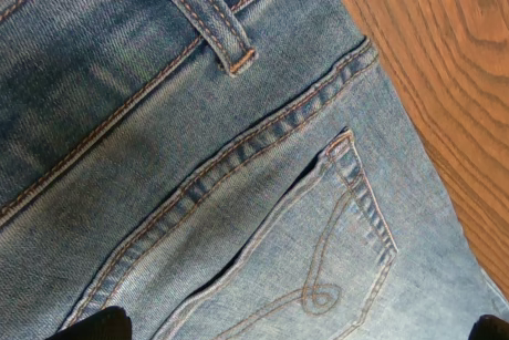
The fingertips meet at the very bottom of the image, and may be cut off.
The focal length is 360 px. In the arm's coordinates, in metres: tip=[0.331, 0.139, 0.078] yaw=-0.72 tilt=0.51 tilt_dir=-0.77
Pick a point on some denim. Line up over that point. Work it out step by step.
Denim: at (194, 182)
Spot straight below the gripper: (204, 196)
Error right in the image ≈ -0.004 m
Error up in the image ≈ 0.008 m
Image right, in the arm's axes = (cos(yaw), sin(yaw)) = (cos(-0.72), sin(-0.72)) = (0.752, -0.659)
Image up, in the arm's axes = (-sin(yaw), cos(yaw)) = (0.659, 0.752)
Move = error right × image right + error up × image up = -0.004 × (0.752, -0.659) + 0.008 × (0.659, 0.752) = (0.002, 0.009) m
Goal = tip + move = (0.331, 0.139) + (0.002, 0.009) = (0.333, 0.148) m
Distance to move = √(0.002² + 0.009²) = 0.009 m
Lined up to begin with (within 0.02 m)? 0.009 < 0.02, so yes
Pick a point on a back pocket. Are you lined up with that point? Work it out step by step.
Back pocket: at (252, 330)
Spot straight below the gripper: (204, 196)
Error right in the image ≈ 0.016 m
Error up in the image ≈ -0.091 m
Image right, in the arm's axes = (cos(yaw), sin(yaw)) = (cos(-0.72), sin(-0.72)) = (0.752, -0.659)
Image up, in the arm's axes = (-sin(yaw), cos(yaw)) = (0.659, 0.752)
Move = error right × image right + error up × image up = 0.016 × (0.752, -0.659) + (-0.091) × (0.659, 0.752) = (-0.048, -0.079) m
Goal = tip + move = (0.331, 0.139) + (-0.048, -0.079) = (0.283, 0.060) m
Distance to move = √((-0.048)² + (-0.079)²) = 0.092 m
Lined up (within 0.02 m)? 0.092 ≥ 0.02, so no
